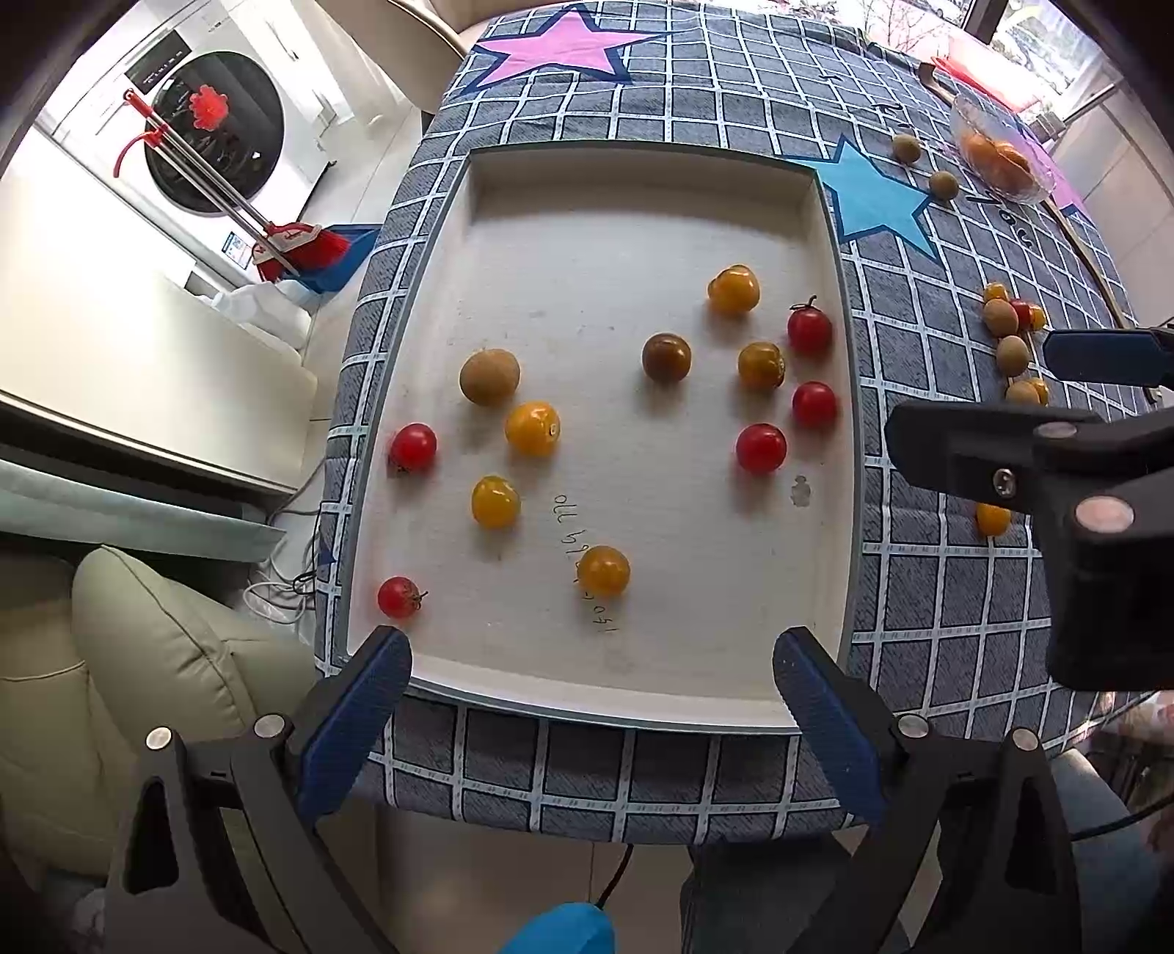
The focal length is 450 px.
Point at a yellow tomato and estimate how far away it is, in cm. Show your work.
Pixel: (532, 425)
Opposite edges: (504, 428), (560, 428)
Size in pixels = 560 − 504 = 56 px
Actual size ≈ 2.4 cm
Distance = focal length × actual size / size in pixels = 450 × 2.4 / 56 = 19.3 cm
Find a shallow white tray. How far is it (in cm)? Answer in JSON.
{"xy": [564, 253], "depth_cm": 22.6}
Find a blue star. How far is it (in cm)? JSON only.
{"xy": [870, 203], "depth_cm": 21.9}
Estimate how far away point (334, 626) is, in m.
0.206
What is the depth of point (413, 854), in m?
0.673
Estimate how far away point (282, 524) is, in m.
0.826
